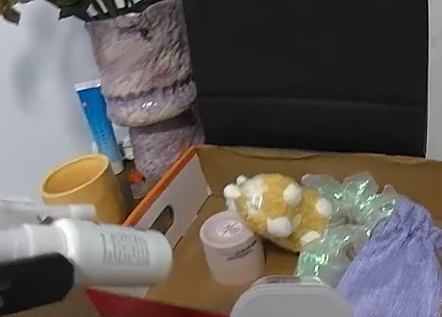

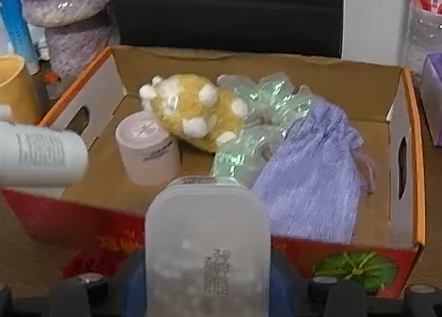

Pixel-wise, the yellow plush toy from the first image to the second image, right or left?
left
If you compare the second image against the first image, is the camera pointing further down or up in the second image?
down
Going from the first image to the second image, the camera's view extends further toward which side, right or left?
right
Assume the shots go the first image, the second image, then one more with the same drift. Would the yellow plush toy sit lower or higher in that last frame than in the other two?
higher
